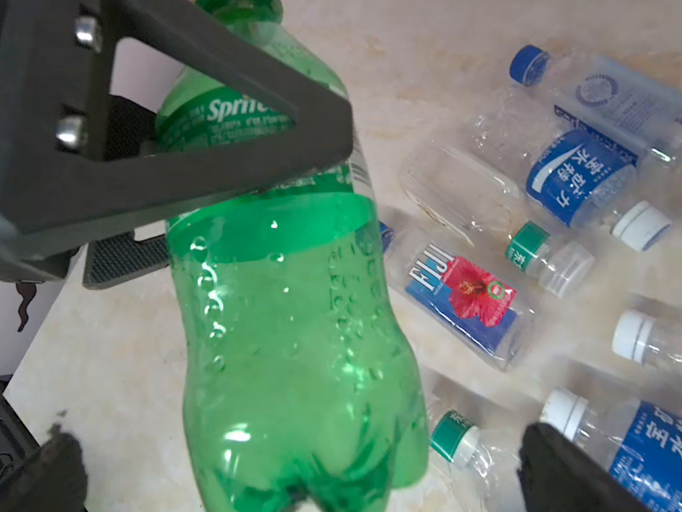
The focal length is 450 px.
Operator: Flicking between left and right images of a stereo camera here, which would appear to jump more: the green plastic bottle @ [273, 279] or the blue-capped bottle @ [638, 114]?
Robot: the green plastic bottle
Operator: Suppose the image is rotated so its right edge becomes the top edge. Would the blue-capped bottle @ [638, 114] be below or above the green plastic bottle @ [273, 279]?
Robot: above
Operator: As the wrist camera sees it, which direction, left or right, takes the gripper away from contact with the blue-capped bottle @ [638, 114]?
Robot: left
